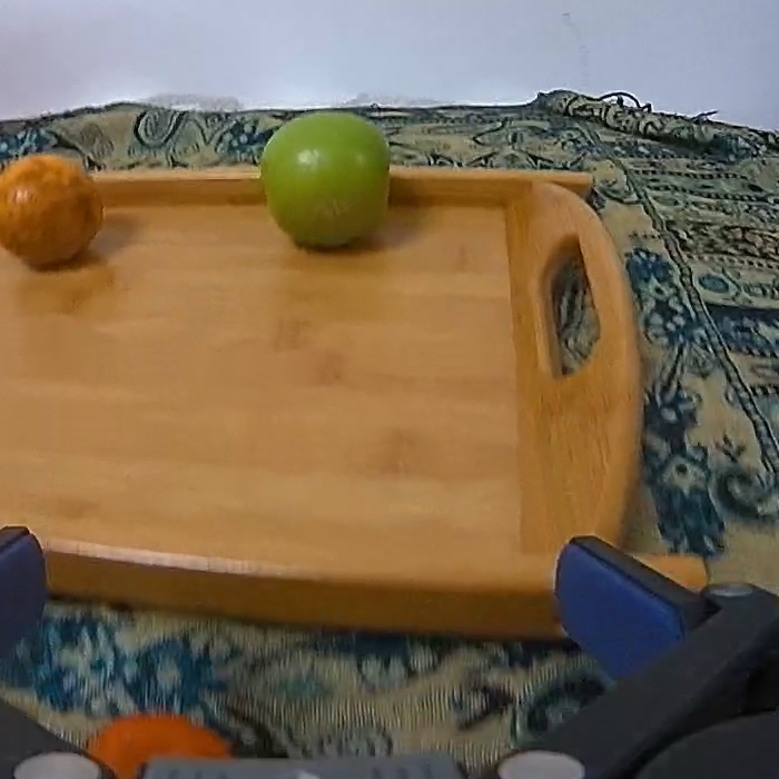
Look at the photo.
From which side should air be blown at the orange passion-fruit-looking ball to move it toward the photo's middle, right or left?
Left
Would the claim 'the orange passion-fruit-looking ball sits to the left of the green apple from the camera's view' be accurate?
Yes
